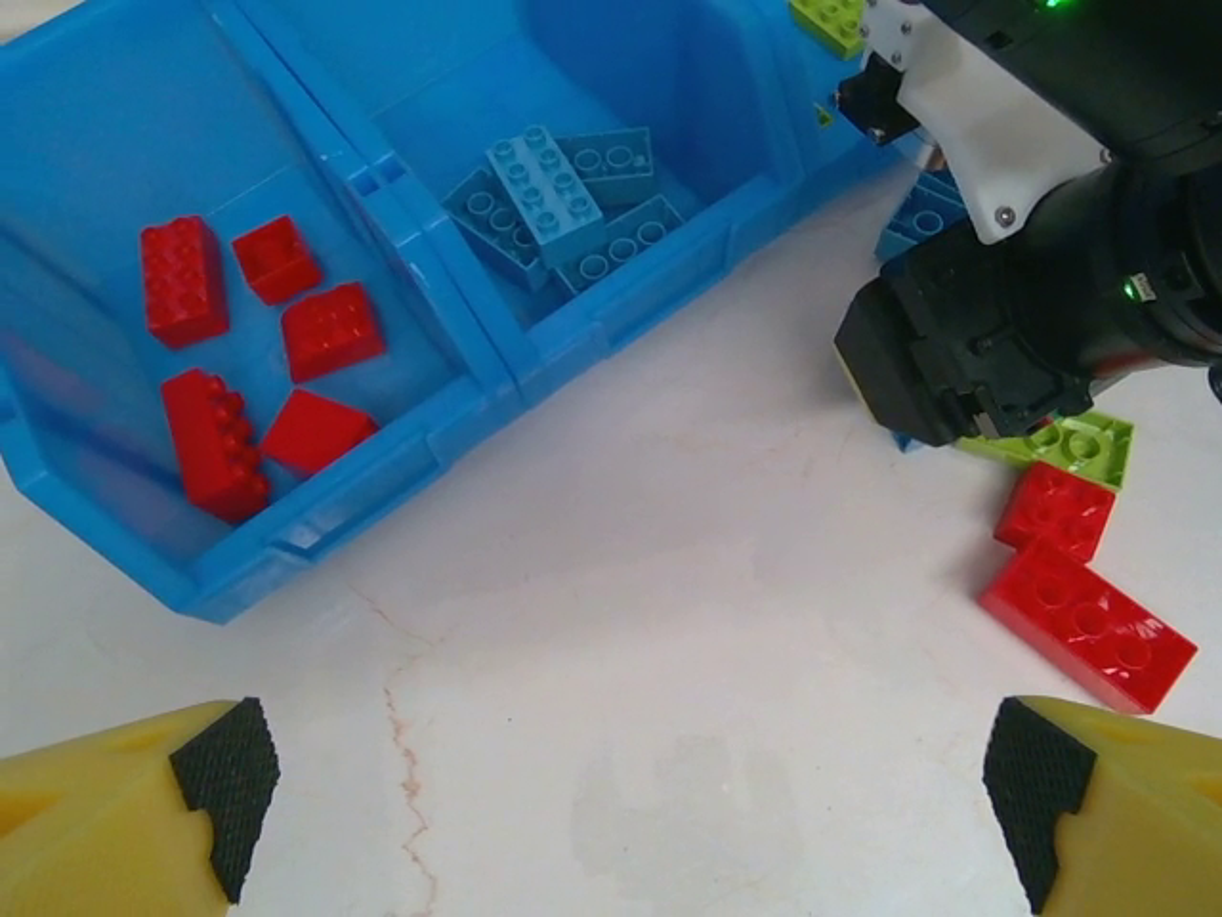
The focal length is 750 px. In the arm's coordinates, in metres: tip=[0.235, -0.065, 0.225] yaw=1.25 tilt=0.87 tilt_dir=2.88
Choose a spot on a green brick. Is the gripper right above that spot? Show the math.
Green brick: at (1060, 446)
Where the gripper would land: (666, 773)
Offset right in the picture ≈ 0.170 m
Offset up in the picture ≈ 0.124 m
Picture right, in the arm's axes = (cos(yaw), sin(yaw)) = (cos(1.25), sin(1.25)) = (0.315, 0.949)
Picture up, in the arm's axes = (-sin(yaw), cos(yaw)) = (-0.949, 0.315)
Move = offset right * picture right + offset up * picture up = 0.170 * (0.315, 0.949) + 0.124 * (-0.949, 0.315) = (-0.064, 0.200) m
New position = tip + move = (0.235, -0.065) + (-0.064, 0.200) = (0.171, 0.135) m
Distance to move = sqrt((-0.064)^2 + 0.200^2) = 0.210 m
Lined up (within 0.02 m)? 0.210 >= 0.02, so no
